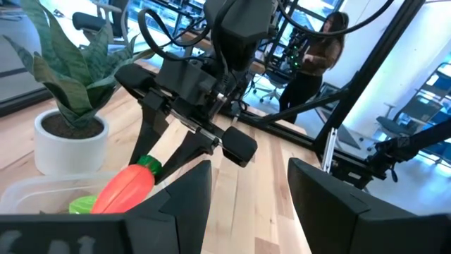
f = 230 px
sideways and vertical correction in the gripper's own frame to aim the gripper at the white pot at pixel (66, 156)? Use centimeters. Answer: 24.0 cm left, then 9.0 cm down.
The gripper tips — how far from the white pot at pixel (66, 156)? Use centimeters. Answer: About 32.0 cm.
